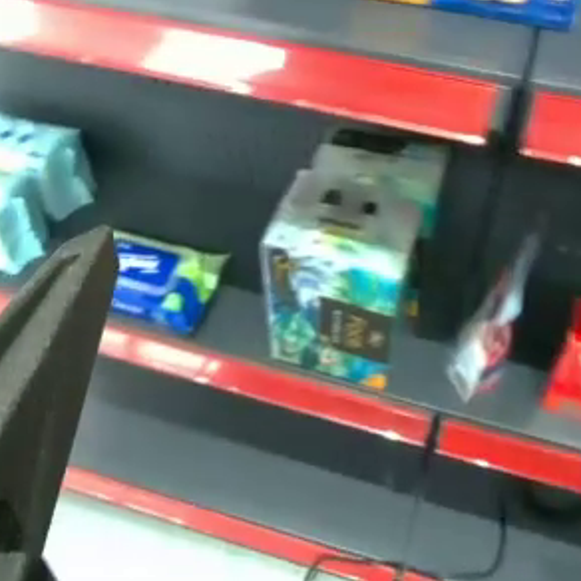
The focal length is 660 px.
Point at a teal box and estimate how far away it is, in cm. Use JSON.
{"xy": [341, 235], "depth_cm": 60.8}
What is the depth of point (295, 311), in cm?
66.1
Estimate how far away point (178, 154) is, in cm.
93.6
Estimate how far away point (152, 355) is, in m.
0.761
